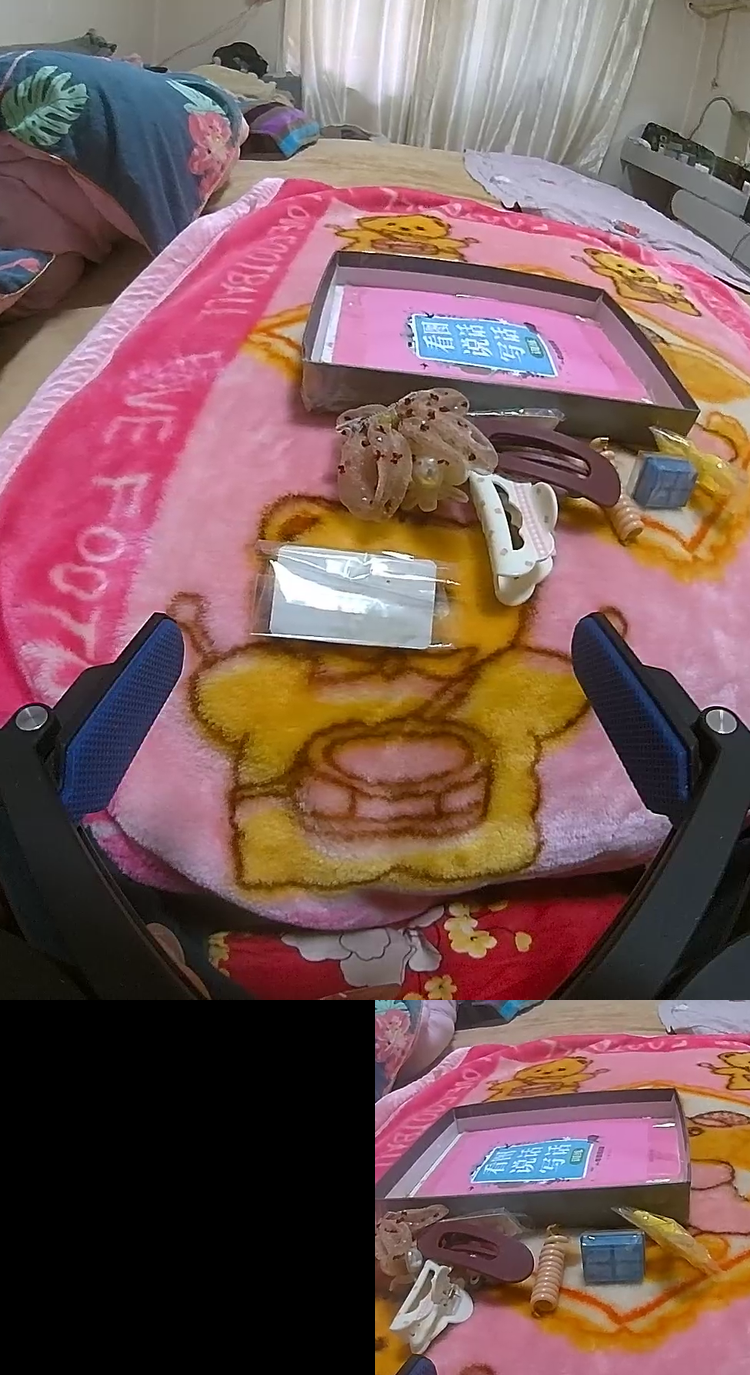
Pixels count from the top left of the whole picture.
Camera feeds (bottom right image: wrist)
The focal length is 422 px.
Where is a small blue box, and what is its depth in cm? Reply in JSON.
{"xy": [613, 1258], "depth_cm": 28.6}
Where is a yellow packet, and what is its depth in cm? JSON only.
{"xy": [670, 1237], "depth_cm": 27.8}
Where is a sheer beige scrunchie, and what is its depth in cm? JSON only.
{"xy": [385, 1251], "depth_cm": 27.8}
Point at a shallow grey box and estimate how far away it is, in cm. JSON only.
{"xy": [683, 1138], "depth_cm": 40.3}
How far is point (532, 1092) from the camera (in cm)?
62.9
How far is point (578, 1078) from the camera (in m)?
0.667
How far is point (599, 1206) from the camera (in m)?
0.336
